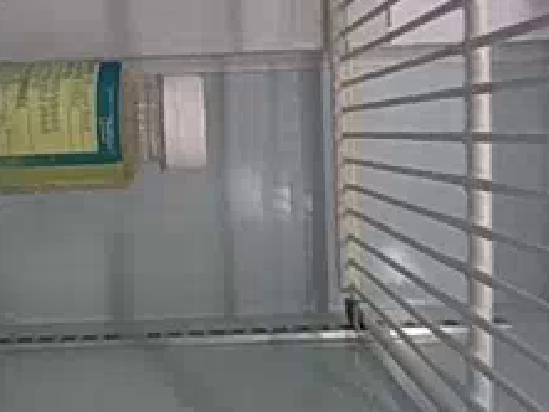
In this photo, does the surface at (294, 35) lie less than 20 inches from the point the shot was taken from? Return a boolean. true
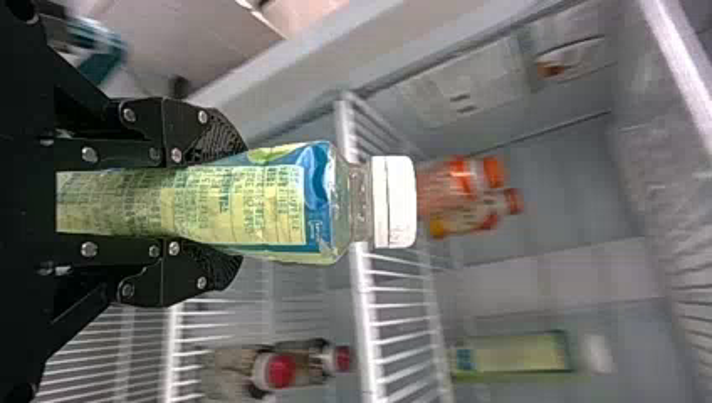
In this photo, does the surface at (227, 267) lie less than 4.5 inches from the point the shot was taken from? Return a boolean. false
